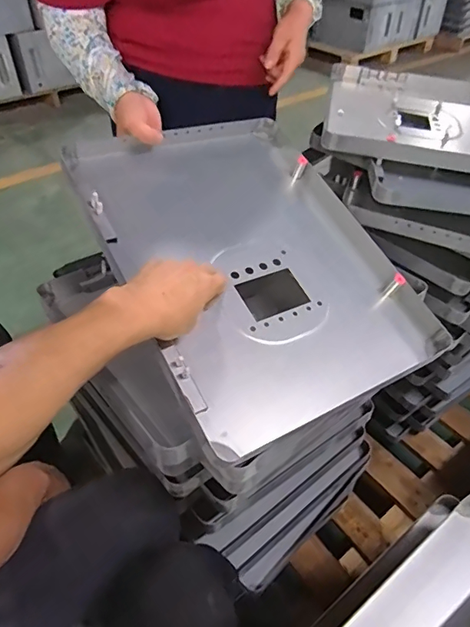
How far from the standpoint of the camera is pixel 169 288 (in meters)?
0.447

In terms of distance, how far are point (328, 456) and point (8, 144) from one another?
96.14 inches

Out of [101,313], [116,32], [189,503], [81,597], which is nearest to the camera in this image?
[101,313]

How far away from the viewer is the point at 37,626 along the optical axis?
1.434 ft

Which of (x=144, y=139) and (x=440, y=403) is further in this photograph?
(x=440, y=403)

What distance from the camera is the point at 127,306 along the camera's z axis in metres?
0.409

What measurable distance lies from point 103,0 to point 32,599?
814mm

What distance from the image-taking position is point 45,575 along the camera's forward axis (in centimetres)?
45.6

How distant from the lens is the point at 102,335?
383mm

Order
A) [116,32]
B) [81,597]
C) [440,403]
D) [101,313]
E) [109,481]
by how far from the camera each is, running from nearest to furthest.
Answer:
1. [101,313]
2. [81,597]
3. [109,481]
4. [116,32]
5. [440,403]

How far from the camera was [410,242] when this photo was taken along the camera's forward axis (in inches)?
29.37

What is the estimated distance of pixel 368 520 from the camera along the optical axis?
96.6cm

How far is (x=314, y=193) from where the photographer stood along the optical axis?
721 millimetres

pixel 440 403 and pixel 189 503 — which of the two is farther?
pixel 440 403

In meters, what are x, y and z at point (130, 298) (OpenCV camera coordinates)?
(-0.094, -0.013, 0.416)

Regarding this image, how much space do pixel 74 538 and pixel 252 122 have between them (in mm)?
638

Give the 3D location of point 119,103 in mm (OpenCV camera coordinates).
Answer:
(-164, -298, 656)

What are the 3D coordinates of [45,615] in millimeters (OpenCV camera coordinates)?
(-180, 286, 439)

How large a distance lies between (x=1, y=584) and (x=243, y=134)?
2.168ft

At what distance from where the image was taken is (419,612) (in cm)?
45.0

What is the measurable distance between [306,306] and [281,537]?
407 millimetres

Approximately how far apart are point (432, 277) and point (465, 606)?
1.528ft

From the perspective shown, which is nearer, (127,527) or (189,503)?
(127,527)
